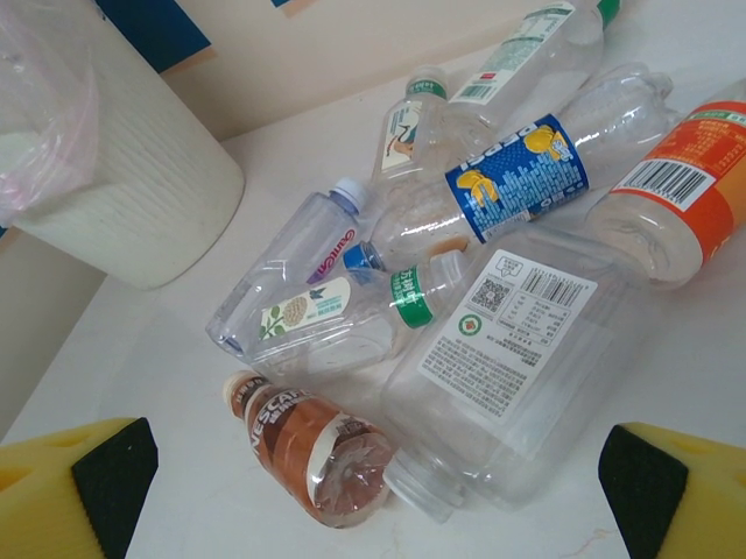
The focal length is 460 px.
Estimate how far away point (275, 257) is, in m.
0.383
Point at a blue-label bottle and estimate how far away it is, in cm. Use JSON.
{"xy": [519, 181], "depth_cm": 28.5}
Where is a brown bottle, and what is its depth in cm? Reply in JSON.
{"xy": [309, 448], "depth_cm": 24.2}
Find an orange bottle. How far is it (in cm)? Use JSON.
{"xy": [688, 192], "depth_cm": 21.0}
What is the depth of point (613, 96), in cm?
27.8
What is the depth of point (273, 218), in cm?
52.2
